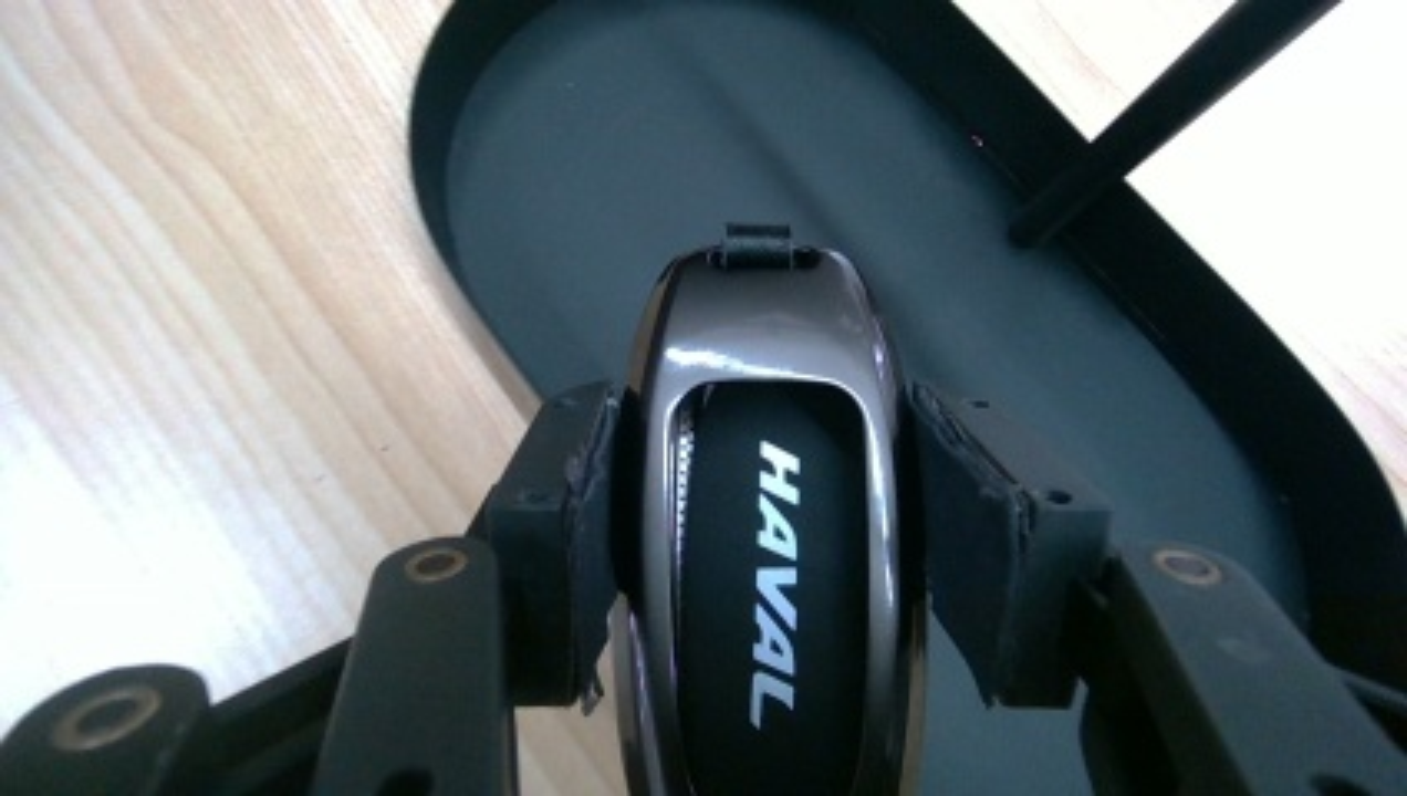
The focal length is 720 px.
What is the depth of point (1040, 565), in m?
0.070
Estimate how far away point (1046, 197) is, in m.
0.201
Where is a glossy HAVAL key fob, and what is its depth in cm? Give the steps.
Position in the image: (768, 615)
Opposite edges: (638, 509), (897, 509)
Size in the image = 897 - 638 = 259 px
Real size ≈ 3.1 cm
Distance from the camera = focal length × real size / size in the image = 720 × 3.1 / 259 = 8.6 cm
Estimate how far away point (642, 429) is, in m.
0.091
